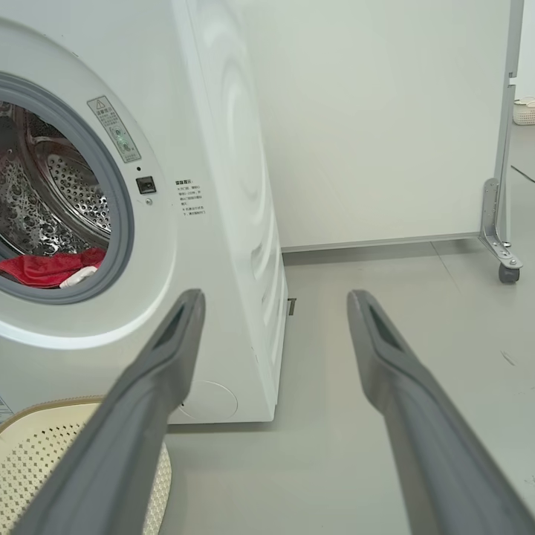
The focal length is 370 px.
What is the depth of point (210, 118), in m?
0.438
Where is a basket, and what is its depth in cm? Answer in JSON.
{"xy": [32, 439], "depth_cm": 62.3}
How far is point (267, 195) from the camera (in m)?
0.839
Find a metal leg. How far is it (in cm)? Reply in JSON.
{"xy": [497, 246], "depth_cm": 99.1}
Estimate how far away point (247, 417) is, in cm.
65.4
